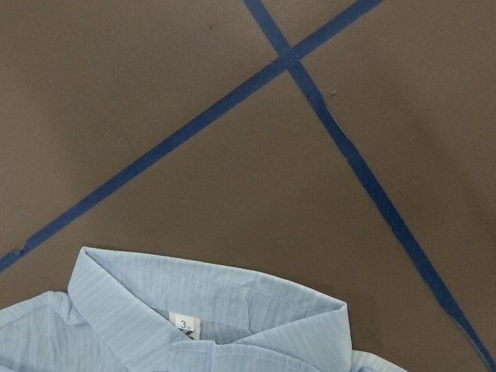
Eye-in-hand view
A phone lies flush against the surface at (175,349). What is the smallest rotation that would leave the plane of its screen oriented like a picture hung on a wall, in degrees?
87°.
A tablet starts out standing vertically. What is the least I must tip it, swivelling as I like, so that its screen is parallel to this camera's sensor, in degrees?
78°.
